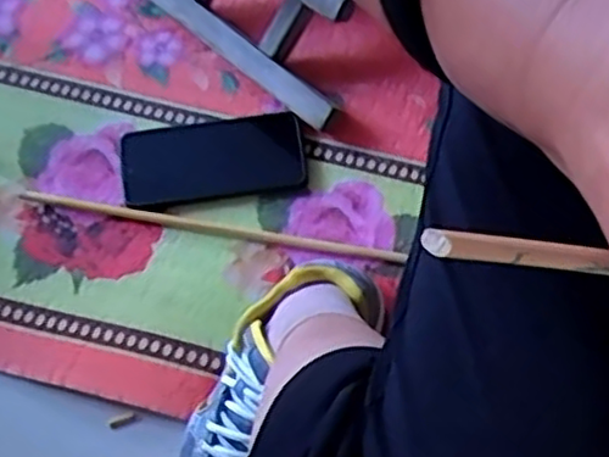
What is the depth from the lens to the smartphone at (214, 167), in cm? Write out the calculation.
Edges: (121, 175), (304, 150)
Actual span across the line of sight ≈ 15.9 cm
Span in the image = √((304 − 121)² + (175 − 150)²) = 185 px
Focal length ≈ 800 px
Distance = focal length × actual span / span in the image = 800 × 15.9 / 185 = 68.8 cm
